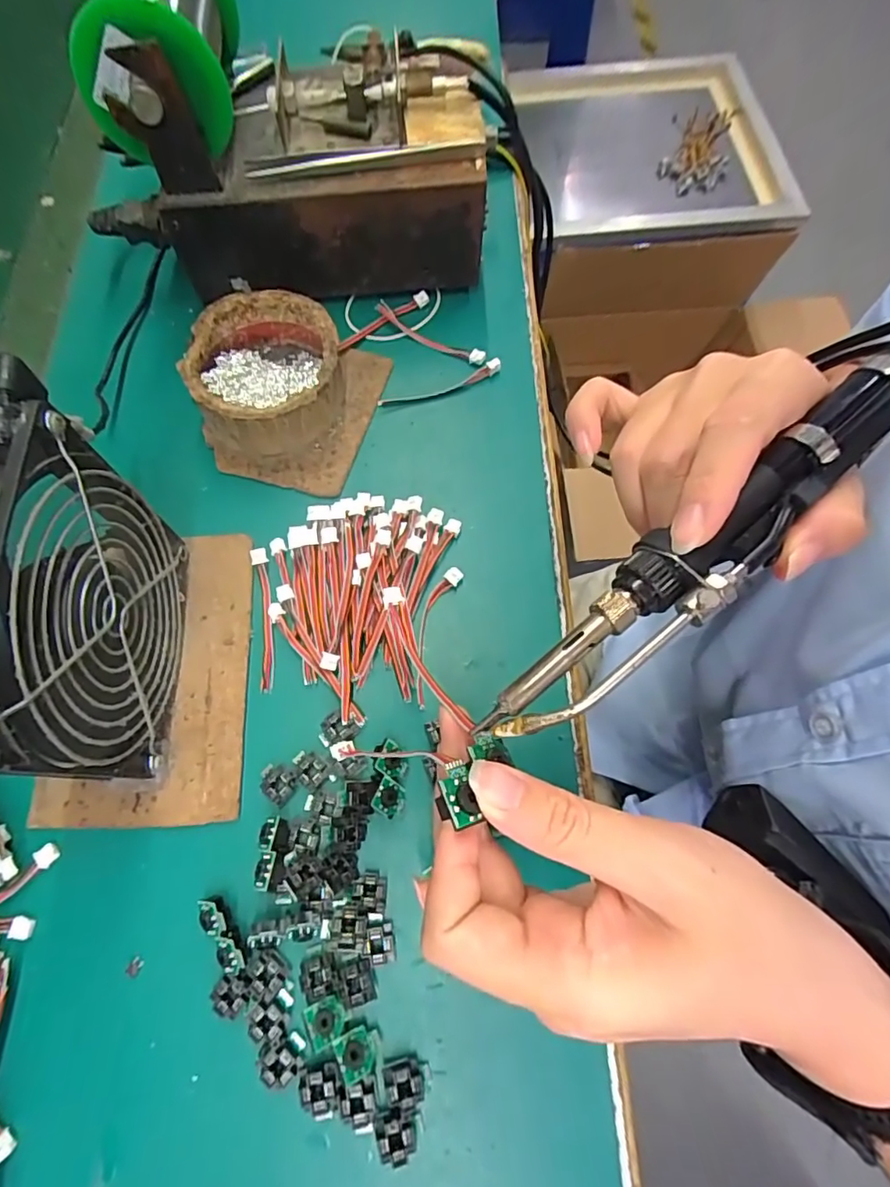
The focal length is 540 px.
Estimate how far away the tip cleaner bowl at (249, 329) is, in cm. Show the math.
Edge pixels: (178, 362), (338, 362)
Actual span ≈ 9.0 cm
Span in the image = 338 − 178 = 160 px
Depth = focal length × actual span / span in the image = 540 × 9.0 / 160 = 30.4 cm
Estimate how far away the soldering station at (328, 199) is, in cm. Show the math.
Edge pixels: (90, 216), (484, 224)
Actual span ≈ 22.5 cm
Span in the image = √((484 − 90)² + (224 − 216)²) = 394 px
Depth = focal length × actual span / span in the image = 540 × 22.5 / 394 = 30.8 cm
